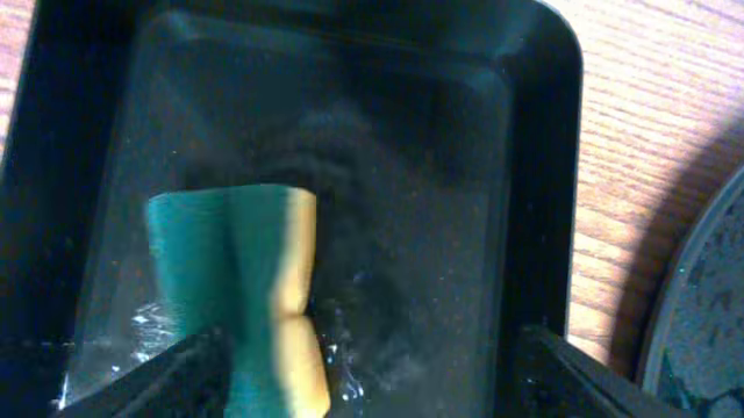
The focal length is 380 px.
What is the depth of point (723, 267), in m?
0.190
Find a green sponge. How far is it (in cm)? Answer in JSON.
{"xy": [234, 232], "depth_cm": 12.1}
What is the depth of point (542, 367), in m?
0.084
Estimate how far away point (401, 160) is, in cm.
17.4
